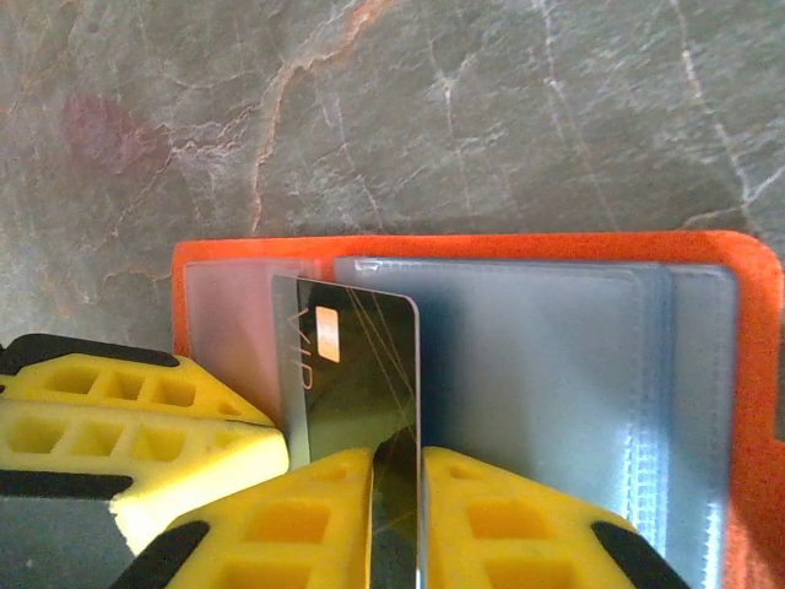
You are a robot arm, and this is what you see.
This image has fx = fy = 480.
[request] L/R offset to the dark card from the tips? No need to be exact.
[reply] Roughly 1cm to the left for the dark card.
[request] 3cm forward along the gripper axis — would that still leave it short of the dark card? Return a boolean.
[reply] False
[request] Determine the vertical component, in the gripper camera image, of the dark card's offset from the gripper's pointing line. No need to be exact.
[reply] Offset is 2cm up.
